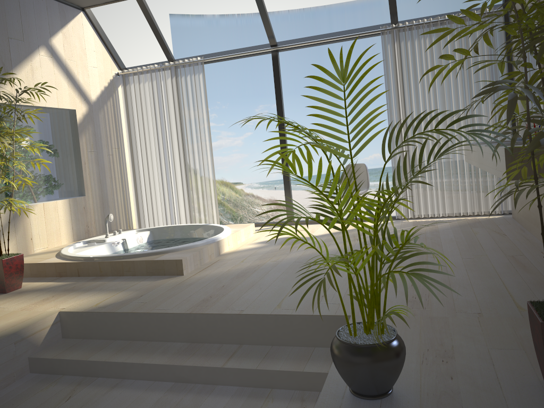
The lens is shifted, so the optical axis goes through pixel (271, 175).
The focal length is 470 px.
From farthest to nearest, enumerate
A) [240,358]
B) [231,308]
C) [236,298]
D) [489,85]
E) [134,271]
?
[134,271] → [236,298] → [231,308] → [240,358] → [489,85]

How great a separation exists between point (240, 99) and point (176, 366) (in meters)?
13.5

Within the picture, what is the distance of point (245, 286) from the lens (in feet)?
10.3

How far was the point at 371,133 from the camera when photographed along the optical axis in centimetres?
1530

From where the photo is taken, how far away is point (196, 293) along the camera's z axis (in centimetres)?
307

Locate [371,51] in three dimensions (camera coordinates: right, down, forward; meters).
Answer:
(3.18, -3.99, 15.12)

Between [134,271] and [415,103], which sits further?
[415,103]

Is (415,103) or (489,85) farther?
(415,103)

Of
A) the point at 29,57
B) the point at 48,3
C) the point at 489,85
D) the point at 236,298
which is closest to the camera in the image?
the point at 489,85

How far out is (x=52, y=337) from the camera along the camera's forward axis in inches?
114

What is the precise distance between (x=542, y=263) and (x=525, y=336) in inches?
48.9

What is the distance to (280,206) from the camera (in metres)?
15.8

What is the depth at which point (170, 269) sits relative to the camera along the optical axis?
3.62 m

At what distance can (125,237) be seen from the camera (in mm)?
5021

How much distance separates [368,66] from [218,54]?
1038cm

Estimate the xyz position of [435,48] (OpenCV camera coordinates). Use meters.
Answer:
(1.71, -1.33, 4.90)

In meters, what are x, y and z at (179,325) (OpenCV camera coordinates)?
(-0.53, 0.86, 2.70)

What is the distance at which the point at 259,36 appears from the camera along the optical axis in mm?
15505

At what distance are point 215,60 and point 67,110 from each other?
1.78 metres

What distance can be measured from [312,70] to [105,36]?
1047cm

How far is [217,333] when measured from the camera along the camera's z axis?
263cm

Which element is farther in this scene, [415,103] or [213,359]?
[415,103]

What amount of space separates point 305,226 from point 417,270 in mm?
3894
